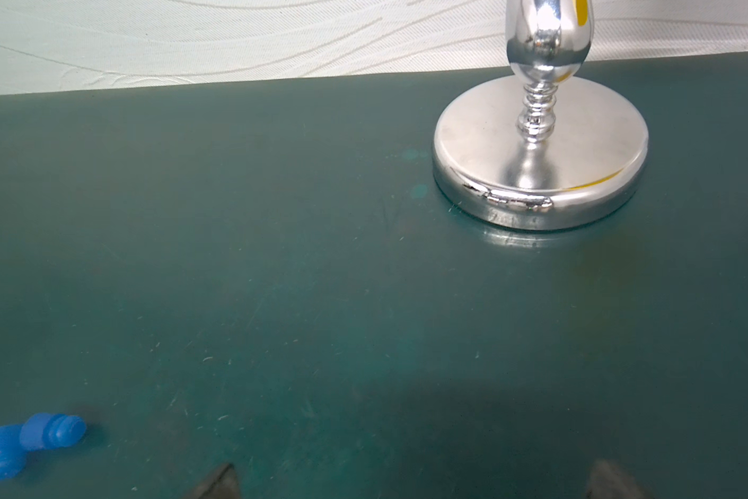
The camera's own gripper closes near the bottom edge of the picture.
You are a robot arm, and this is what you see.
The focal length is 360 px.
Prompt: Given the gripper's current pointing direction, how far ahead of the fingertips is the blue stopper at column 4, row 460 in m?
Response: 0.050 meters

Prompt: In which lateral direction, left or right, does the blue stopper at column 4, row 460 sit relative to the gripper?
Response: left

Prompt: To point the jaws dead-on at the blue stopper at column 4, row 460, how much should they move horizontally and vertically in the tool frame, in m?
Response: left by 0.191 meters, down by 0.056 meters

